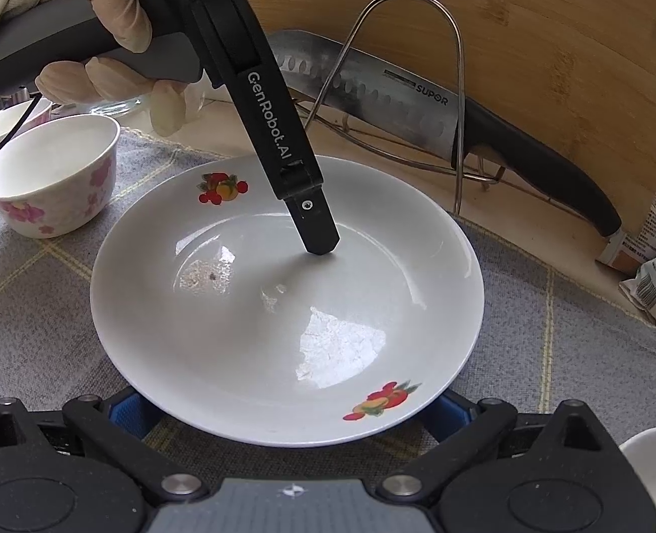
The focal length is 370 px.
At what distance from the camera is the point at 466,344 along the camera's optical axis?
123mm

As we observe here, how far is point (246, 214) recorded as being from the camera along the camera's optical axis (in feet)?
0.620

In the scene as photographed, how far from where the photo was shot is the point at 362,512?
0.049 metres

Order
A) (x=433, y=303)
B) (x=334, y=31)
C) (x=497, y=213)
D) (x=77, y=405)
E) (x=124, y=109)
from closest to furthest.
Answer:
1. (x=77, y=405)
2. (x=433, y=303)
3. (x=334, y=31)
4. (x=497, y=213)
5. (x=124, y=109)

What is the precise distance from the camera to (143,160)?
0.910 feet

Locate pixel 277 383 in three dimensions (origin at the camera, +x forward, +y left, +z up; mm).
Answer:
(132, 18, -43)

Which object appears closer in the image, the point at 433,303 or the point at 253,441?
the point at 253,441

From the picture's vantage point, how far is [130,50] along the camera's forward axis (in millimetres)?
125

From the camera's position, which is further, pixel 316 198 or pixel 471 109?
pixel 471 109

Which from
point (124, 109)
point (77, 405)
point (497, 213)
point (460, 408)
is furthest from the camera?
point (124, 109)

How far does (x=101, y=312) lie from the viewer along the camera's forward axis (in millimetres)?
114

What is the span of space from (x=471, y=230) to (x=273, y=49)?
0.655 ft

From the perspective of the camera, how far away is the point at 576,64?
0.183 metres

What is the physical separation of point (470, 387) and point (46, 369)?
0.205 metres

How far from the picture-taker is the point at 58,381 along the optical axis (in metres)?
0.135

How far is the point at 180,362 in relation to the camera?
0.418 feet

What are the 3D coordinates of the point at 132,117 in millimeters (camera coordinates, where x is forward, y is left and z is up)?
(363, 219, 176)

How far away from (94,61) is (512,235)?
0.286 meters

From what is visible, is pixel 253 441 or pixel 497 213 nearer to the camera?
pixel 253 441

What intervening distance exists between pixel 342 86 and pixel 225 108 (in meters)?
0.195

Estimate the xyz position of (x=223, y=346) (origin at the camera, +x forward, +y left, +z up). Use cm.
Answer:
(14.1, 4.1, -3.2)

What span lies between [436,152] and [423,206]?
0.086 metres

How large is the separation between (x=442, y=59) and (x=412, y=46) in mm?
23
